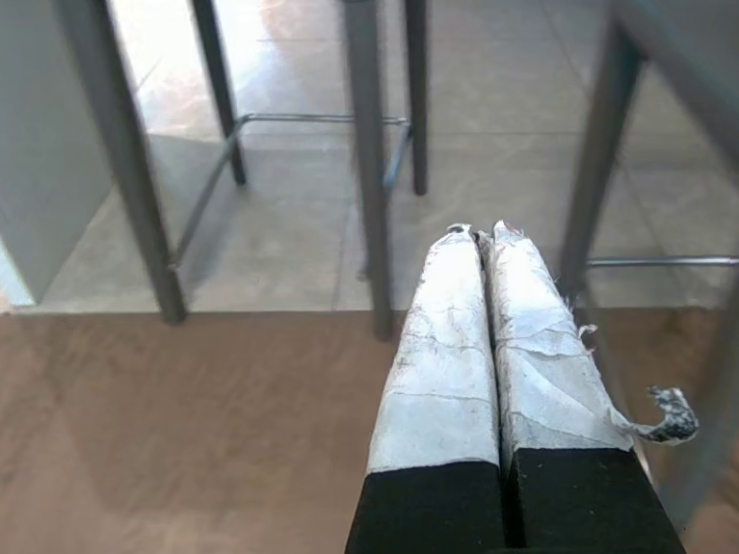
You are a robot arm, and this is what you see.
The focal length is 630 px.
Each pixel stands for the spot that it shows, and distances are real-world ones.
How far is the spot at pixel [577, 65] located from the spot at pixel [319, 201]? 93.4 centimetres
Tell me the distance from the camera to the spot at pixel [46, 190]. 111.0 centimetres
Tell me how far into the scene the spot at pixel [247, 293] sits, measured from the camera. 108.5 centimetres
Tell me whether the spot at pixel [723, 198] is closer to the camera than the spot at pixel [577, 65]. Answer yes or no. Yes
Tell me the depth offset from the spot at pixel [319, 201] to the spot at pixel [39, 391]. -32.3 centimetres
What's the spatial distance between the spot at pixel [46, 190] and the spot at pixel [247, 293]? 38.5 centimetres
